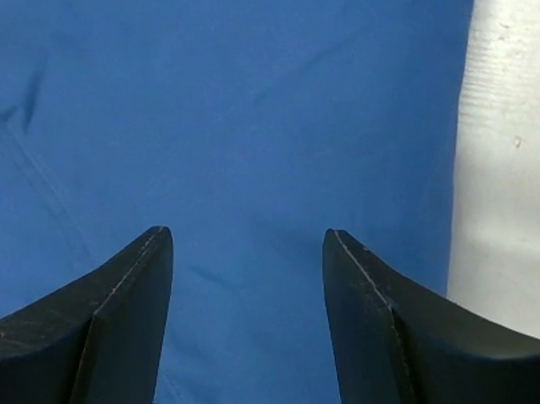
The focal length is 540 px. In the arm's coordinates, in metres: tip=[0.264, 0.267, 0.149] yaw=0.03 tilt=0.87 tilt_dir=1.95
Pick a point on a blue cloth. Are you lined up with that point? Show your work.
Blue cloth: pixel (197, 37)
Where the gripper would land, going straight down: (322, 197)
Gap right in the image ≈ -0.063 m
Gap up in the image ≈ 0.074 m
Image right, in the arm's axes = (cos(yaw), sin(yaw)) = (cos(0.03), sin(0.03)) = (1.000, 0.030)
Image up, in the arm's axes = (-sin(yaw), cos(yaw)) = (-0.030, 1.000)
Move = gap right × image right + gap up × image up = -0.063 × (1.000, 0.030) + 0.074 × (-0.030, 1.000) = (-0.065, 0.072) m
New position = tip + move = (0.264, 0.267) + (-0.065, 0.072) = (0.199, 0.339) m
Distance to move = √((-0.065)² + 0.072²) = 0.097 m
Lined up (within 0.02 m)? 0.097 ≥ 0.02, so no
